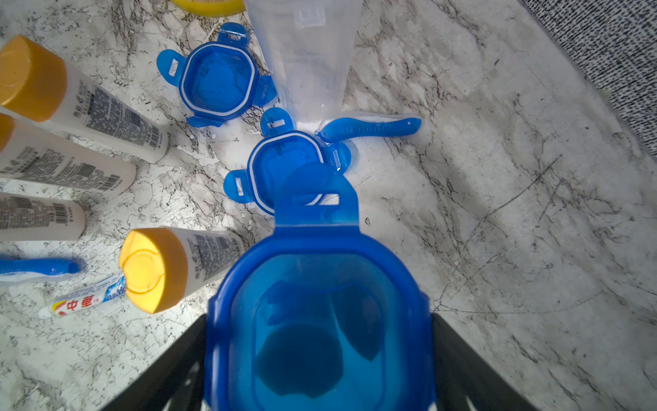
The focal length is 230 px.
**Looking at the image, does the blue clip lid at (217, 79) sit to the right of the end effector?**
no

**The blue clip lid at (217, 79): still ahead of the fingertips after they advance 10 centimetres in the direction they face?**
yes

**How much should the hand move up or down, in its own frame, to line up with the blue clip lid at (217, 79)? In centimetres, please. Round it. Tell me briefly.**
Go 8 centimetres up.

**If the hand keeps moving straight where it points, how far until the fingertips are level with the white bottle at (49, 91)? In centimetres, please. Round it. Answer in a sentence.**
Along the gripper's pointing direction, the white bottle at (49, 91) lies ahead of the fingertips by 9 centimetres.

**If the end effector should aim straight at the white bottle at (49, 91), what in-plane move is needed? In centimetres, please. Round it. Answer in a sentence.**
To center the white bottle at (49, 91) on the tool axis, the gripper moves 17 centimetres left and 8 centimetres up.

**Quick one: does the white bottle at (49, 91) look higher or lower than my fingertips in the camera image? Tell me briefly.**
The white bottle at (49, 91) is higher in the camera image.

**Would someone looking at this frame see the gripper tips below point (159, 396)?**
No.

